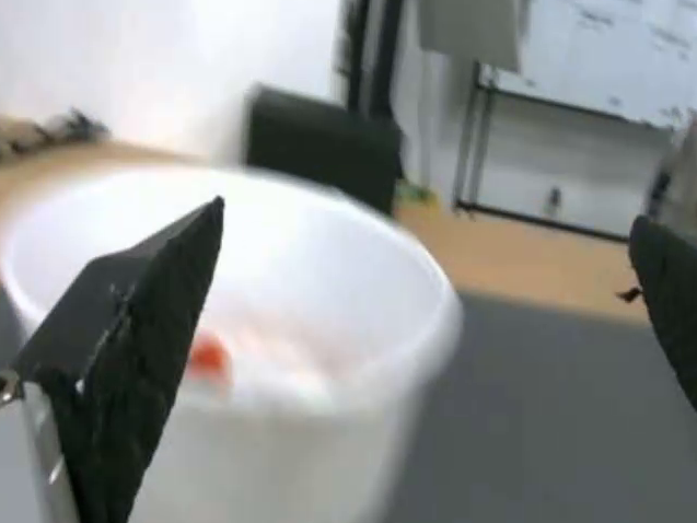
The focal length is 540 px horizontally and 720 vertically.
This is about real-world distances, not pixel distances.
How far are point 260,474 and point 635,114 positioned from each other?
10.400 ft

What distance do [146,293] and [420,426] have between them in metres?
0.298

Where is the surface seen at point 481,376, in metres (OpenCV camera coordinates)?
(0.111, 0.072, 0.436)

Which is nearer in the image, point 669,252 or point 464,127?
point 669,252

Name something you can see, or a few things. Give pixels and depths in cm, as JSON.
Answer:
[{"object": "bowl", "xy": [242, 362], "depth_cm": 38.6}]

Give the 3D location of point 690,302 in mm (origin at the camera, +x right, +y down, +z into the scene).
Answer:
(68, 6, 101)

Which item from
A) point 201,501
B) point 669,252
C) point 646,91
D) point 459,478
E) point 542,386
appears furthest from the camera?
point 646,91

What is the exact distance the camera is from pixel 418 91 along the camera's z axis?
294.7 cm

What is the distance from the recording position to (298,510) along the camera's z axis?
0.240 meters

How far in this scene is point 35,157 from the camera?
0.652m

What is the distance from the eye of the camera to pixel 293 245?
0.401m

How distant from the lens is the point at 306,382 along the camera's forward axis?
378 millimetres

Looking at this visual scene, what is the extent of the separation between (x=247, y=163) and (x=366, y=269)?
1.105 feet

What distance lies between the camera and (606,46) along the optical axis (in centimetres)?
273.9

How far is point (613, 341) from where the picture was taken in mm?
542

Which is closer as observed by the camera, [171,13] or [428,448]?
[428,448]

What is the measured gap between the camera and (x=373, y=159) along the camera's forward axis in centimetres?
67.3

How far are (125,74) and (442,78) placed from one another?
239.9 cm
